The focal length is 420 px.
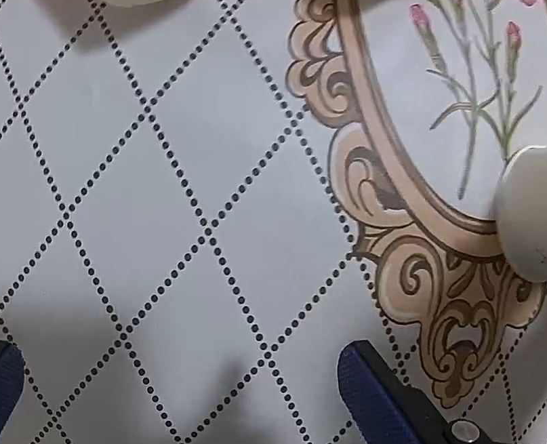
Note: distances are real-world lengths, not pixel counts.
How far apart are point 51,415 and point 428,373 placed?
0.258 meters

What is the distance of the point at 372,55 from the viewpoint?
256 millimetres

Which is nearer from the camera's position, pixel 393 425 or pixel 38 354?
pixel 393 425

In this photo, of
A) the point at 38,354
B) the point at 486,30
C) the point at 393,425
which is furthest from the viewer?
the point at 486,30

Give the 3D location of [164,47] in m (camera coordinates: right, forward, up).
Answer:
(-0.066, 0.243, 0.113)

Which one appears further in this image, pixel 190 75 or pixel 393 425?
pixel 190 75

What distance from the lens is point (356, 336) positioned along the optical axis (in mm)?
253

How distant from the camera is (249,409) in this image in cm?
24.6

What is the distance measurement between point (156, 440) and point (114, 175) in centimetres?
17.5

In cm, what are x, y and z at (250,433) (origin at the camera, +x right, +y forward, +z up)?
(-0.9, 24.5, -13.6)

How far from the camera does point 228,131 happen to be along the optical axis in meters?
0.247

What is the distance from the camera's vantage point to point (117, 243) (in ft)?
0.783

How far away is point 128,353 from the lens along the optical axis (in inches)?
9.37

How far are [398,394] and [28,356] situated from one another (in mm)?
240

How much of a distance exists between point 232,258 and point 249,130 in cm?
7.8

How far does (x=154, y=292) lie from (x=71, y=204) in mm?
76

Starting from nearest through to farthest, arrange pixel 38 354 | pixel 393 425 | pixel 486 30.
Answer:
pixel 393 425
pixel 38 354
pixel 486 30

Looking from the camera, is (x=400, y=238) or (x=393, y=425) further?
(x=400, y=238)

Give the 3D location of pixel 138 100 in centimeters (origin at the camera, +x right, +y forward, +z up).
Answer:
(-8.2, 24.1, 7.6)

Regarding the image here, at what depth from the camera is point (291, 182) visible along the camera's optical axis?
0.822 ft

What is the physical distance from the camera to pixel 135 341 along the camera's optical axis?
23.9cm

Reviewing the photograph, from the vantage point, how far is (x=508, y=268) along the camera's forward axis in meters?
0.265

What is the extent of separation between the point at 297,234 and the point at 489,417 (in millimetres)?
211
